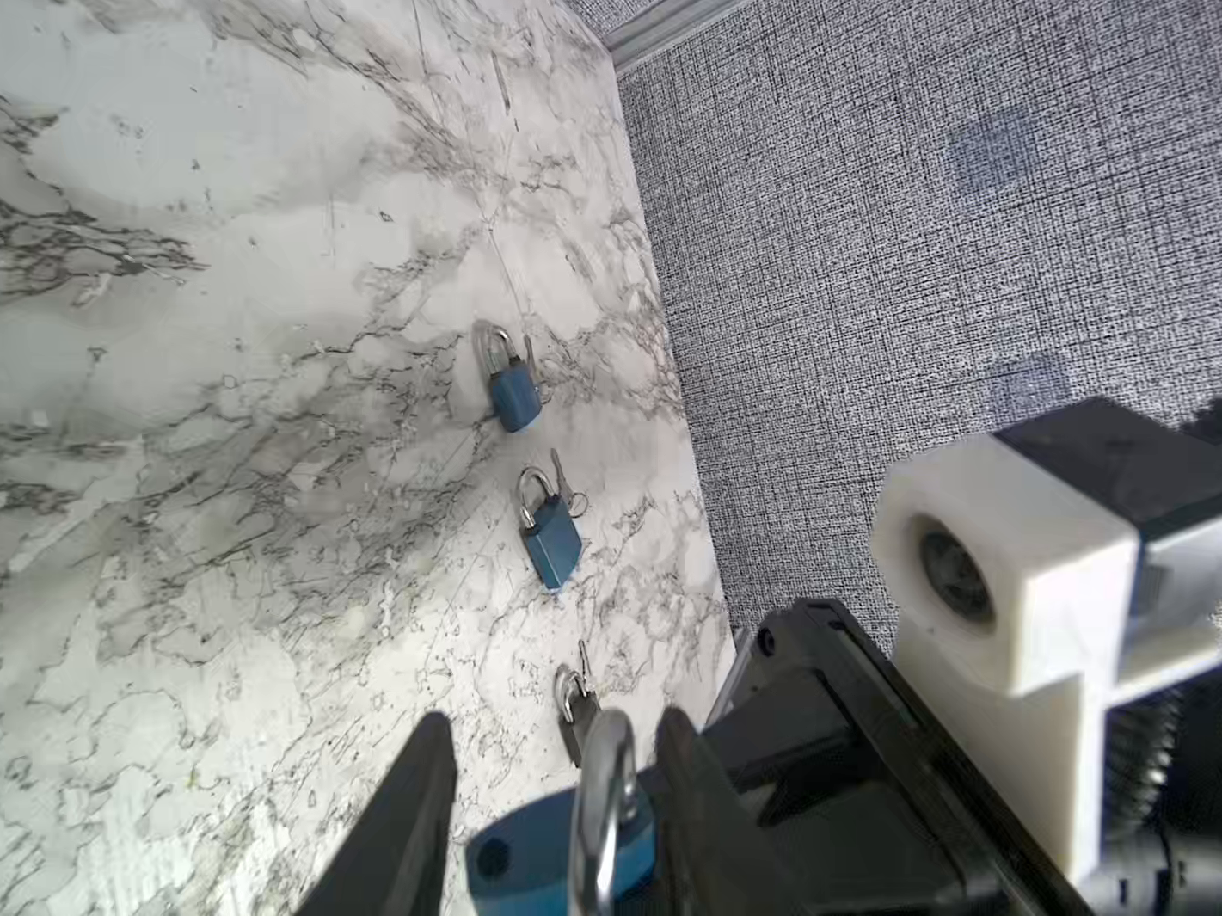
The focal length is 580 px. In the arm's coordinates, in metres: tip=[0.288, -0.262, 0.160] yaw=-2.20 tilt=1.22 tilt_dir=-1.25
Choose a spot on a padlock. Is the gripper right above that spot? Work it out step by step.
Padlock: at (512, 387)
Going straight down, the gripper lands at: (547, 747)
Error right in the picture ≈ 0.176 m, ignoring height (the point only appears left of the landing spot because of the viewpoint)
Error up in the picture ≈ 0.166 m
Picture right, in the arm's axes = (cos(yaw), sin(yaw)) = (cos(-2.20), sin(-2.20)) = (-0.589, -0.808)
Picture up, in the arm's axes = (-sin(yaw), cos(yaw)) = (0.808, -0.589)
Move = error right × picture right + error up × picture up = 0.176 × (-0.589, -0.808) + 0.166 × (0.808, -0.589) = (0.030, -0.240) m
Goal = tip + move = (0.288, -0.262) + (0.030, -0.240) = (0.318, -0.502) m
Length of the move = √(0.030² + (-0.240)²) = 0.242 m
Lined up (within 0.02 m)? 0.242 ≥ 0.02, so no
